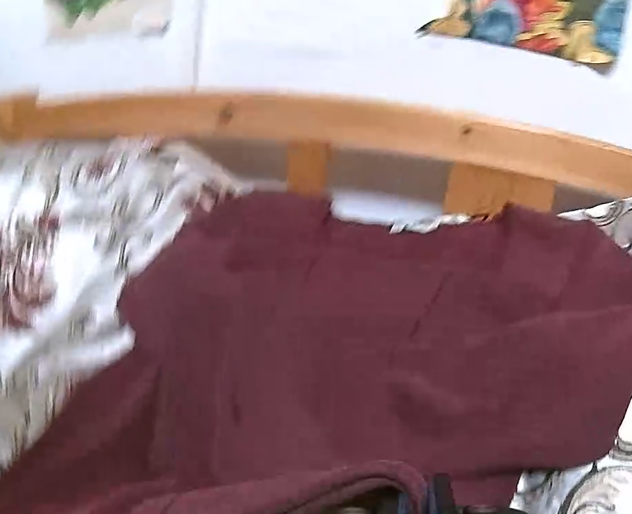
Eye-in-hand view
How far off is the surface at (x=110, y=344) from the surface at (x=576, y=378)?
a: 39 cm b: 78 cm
a: 39 cm
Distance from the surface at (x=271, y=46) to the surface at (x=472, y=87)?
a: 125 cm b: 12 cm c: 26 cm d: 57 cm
c: 26 cm
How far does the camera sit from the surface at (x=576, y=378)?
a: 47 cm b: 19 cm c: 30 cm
c: 30 cm
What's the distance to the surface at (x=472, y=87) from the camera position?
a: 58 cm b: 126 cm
a: 58 cm
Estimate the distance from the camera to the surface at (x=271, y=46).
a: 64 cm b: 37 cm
a: 64 cm
